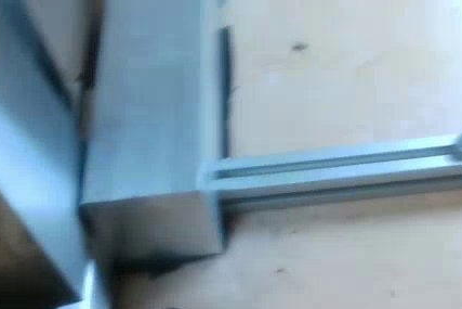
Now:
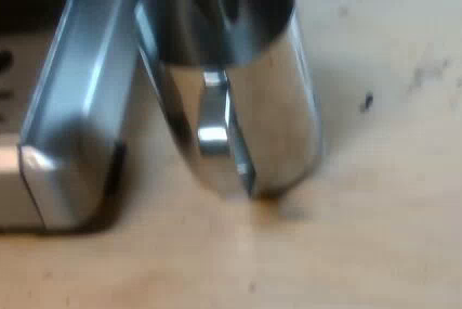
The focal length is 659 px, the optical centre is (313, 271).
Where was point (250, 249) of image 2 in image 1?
out of view
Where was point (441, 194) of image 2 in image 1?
out of view
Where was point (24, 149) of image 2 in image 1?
out of view
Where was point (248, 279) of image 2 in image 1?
out of view
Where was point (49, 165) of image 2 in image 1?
out of view
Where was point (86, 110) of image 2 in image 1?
out of view
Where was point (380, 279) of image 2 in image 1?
out of view
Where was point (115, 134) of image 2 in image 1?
out of view
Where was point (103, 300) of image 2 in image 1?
out of view
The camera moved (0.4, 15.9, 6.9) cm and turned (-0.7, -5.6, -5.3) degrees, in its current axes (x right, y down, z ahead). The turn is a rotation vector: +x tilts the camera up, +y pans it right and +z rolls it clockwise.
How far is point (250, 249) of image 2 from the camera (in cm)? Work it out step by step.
Same point in image 1: out of view, so can't triangulate
Depth by eye ≈ 33.9 cm
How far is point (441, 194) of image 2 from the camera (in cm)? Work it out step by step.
Same point in image 1: out of view, so can't triangulate
Depth by eye ≈ 33.9 cm
